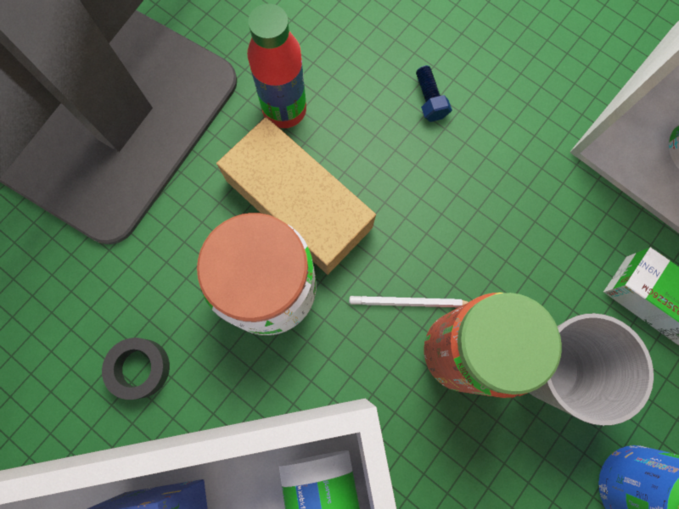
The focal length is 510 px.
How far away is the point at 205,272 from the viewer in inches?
14.78

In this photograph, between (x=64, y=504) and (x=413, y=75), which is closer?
(x=64, y=504)

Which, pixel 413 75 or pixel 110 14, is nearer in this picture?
pixel 110 14

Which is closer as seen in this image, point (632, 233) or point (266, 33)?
point (266, 33)

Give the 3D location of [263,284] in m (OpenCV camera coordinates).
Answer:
(-0.055, 0.022, 0.374)

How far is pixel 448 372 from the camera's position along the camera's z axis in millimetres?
383

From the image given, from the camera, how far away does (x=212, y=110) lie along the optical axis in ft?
1.652

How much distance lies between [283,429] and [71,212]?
11.82 inches

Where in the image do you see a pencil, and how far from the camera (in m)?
(406, 301), 0.466 m

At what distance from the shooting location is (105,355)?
0.459 metres

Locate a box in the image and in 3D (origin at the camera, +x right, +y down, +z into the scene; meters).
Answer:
[297,192], at (-0.037, -0.054, 0.449)

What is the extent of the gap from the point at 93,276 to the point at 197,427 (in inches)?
6.65

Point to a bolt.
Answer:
[432,97]

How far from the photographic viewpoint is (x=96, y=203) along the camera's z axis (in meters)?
0.481

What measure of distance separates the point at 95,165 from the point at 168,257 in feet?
0.374

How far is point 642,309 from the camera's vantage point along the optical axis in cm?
45.4

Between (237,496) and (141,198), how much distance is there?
280 millimetres

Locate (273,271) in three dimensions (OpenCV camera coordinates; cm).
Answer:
(-4.8, 1.2, 37.6)

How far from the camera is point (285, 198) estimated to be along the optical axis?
44.8cm

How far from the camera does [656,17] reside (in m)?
0.544
